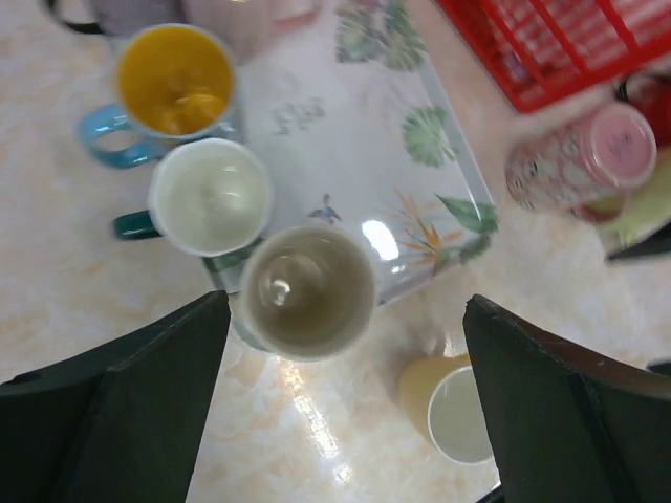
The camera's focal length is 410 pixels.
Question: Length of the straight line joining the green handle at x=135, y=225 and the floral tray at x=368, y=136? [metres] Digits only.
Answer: 0.252

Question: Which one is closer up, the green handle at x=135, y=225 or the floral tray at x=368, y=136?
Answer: green handle

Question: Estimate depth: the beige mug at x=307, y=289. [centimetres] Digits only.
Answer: 39.9

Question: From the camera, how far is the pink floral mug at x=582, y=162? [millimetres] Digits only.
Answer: 372

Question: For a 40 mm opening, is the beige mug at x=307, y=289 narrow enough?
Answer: No.

